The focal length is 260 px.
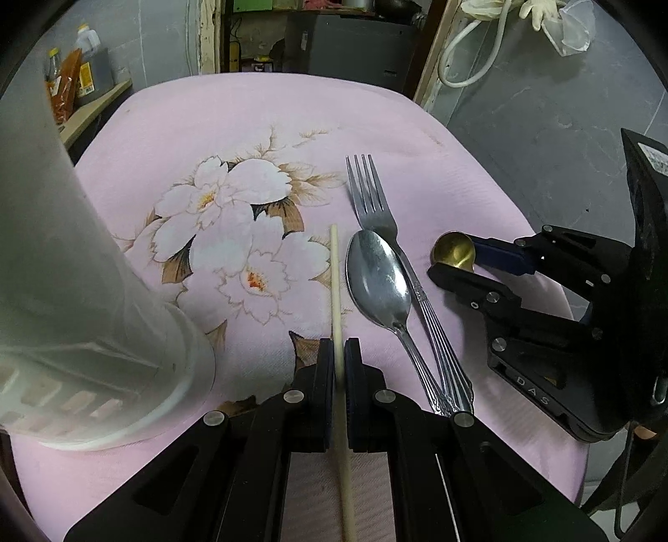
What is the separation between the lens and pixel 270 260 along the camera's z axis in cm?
13.7

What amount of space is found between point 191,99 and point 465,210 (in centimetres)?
33.2

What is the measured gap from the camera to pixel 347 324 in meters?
0.130

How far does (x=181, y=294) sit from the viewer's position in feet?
0.388

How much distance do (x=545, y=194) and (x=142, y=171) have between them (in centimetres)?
82.8

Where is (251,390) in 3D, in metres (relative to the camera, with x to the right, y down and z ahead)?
(-0.037, 0.048, 0.103)

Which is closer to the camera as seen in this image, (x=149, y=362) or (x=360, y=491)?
(x=149, y=362)

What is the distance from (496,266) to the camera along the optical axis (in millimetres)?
151

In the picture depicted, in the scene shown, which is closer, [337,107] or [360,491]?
[360,491]

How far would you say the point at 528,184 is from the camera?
0.543m

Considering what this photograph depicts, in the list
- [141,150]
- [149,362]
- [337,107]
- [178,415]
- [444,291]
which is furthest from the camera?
[337,107]

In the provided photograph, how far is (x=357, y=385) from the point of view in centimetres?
8.8

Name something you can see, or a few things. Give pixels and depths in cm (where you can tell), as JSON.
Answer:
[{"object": "white slotted holder", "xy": [63, 271]}, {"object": "pink floral cloth", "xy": [259, 137], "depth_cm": 19.2}, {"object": "pale wooden chopstick", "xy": [335, 275], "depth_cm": 14.4}, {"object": "silver spoon", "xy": [380, 283], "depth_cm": 13.9}]

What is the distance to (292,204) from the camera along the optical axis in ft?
0.530

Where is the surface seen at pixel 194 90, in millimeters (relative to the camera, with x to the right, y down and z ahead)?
(-188, -255, 231)

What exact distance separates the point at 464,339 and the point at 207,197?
18.6 centimetres

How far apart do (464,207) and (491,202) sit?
0.042 m

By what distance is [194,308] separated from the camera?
0.116 metres
